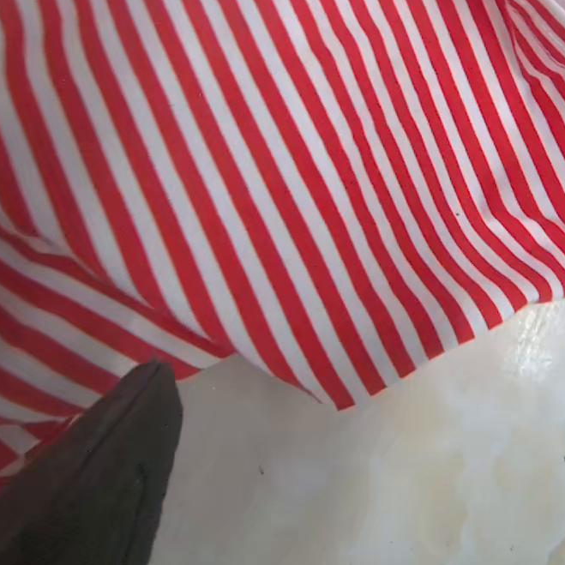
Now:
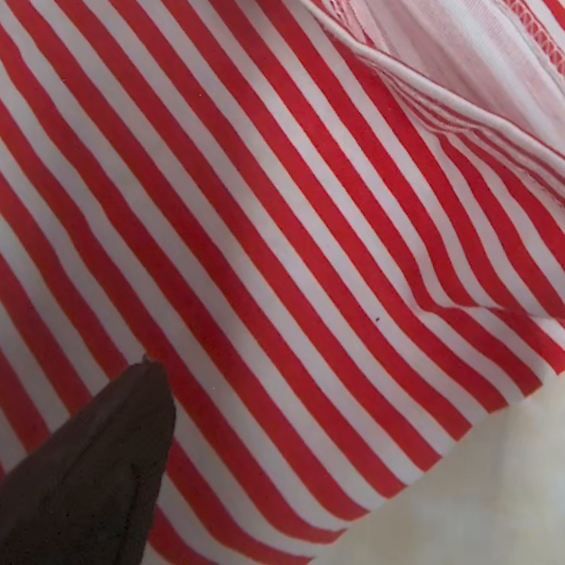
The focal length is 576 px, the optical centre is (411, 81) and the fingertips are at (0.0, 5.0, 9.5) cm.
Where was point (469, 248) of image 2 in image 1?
[540, 171]
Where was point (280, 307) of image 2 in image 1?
[395, 185]
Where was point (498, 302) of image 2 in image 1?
[554, 216]
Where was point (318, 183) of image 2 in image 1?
[429, 98]
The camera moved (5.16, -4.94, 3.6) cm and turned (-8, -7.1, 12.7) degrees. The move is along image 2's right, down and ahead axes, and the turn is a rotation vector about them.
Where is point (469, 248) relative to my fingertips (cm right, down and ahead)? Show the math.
Same point in image 1: (540, 171)
Lens distortion: small
Corrected for the turn = (540, 171) rotated by (8, 7.1, -12.7) degrees = (624, 53)
Parallax in y = 53 − 248 = -195 px
Pixels from centre = 53 − 81 = -28 px
Depth = (focal length × move down − pixels from centre × move ahead) / parallax = (576 × (-4.94) − (-28) × 3.6) / (-195) = (-2845.44 − (-100.8)) / (-195) = -2744.64 / (-195) = 14.1 cm
Right of the camera ≈ 1.4 cm
Down from the camera ≈ 3.8 cm
From the fingertips = (right, down, depth) − fingertips = (1.4, 3.8, 14.1) − (0.0, 5.0, 9.5) = (1.4, -1.2, 4.6) cm
Between the fingers? no
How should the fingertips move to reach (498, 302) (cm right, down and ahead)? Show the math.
Same point in image 1: (554, 216)
Lens distortion: small
Corrected for the turn = (554, 216) rotated by (8, 7.1, -12.7) degrees = (647, 95)
Parallax in y = 95 − 302 = -207 px
Pixels from centre = 95 − 81 = 14 px
Depth = (focal length × move down − pixels from centre × move ahead) / parallax = (576 × (-4.94) − 14 × 3.6) / (-207) = (-2845.44 − 50.4) / (-207) = -2895.84 / (-207) = 14.0 cm
Right of the camera ≈ 2.1 cm
Down from the camera ≈ 5.0 cm
From the fingertips = (right, down, depth) − fingertips = (2.1, 5.0, 14.0) − (0.0, 5.0, 9.5) = (2.1, 0.0, 4.5) cm
Between the fingers? no
